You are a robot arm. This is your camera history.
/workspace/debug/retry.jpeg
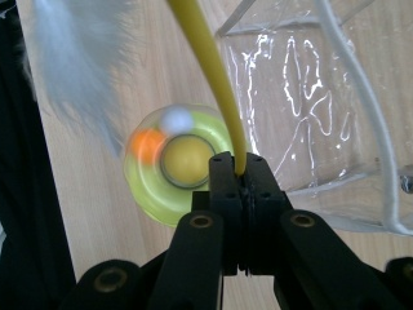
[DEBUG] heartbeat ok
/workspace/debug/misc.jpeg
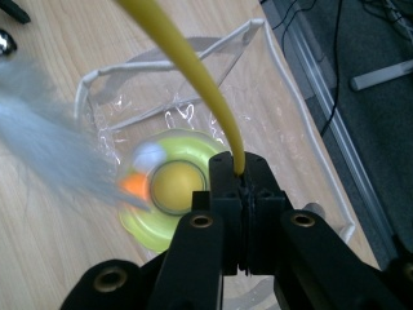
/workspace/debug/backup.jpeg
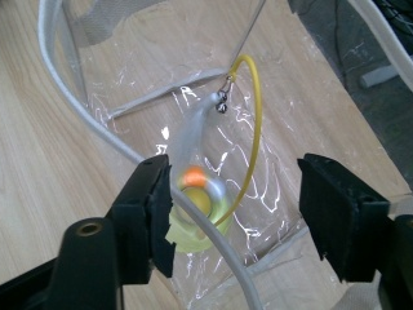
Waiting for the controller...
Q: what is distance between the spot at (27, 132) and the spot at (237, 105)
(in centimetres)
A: That's roughly 25.3 cm.
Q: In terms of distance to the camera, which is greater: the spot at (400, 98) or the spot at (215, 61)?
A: The spot at (400, 98) sits farther back.
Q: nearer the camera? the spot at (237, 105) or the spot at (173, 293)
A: The spot at (173, 293) is closest.
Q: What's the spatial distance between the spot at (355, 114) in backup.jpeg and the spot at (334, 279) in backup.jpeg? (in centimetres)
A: They're about 24.7 cm apart.
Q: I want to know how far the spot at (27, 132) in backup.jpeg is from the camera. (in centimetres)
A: 31.3 cm.
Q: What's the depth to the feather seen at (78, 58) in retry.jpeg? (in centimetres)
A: Close to 32.9 cm.
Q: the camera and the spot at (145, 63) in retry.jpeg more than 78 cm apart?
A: Nope
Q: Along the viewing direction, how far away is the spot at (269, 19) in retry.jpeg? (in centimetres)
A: About 38.8 cm.
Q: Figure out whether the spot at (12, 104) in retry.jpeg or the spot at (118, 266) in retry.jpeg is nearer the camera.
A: The spot at (118, 266) in retry.jpeg sits closer.
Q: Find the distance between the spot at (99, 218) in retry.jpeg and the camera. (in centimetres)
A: Estimated at 33.2 cm.
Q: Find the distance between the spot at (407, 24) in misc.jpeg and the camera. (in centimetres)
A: Estimated at 165.7 cm.
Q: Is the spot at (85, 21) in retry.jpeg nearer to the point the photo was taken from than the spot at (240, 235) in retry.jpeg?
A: Nope
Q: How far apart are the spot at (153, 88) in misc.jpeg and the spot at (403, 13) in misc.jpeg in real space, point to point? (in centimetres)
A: About 191.0 cm.
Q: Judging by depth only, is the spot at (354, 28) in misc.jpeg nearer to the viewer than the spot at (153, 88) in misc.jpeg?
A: Nope
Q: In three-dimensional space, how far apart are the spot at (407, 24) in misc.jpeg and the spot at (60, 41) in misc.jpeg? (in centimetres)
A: roughly 199.2 cm
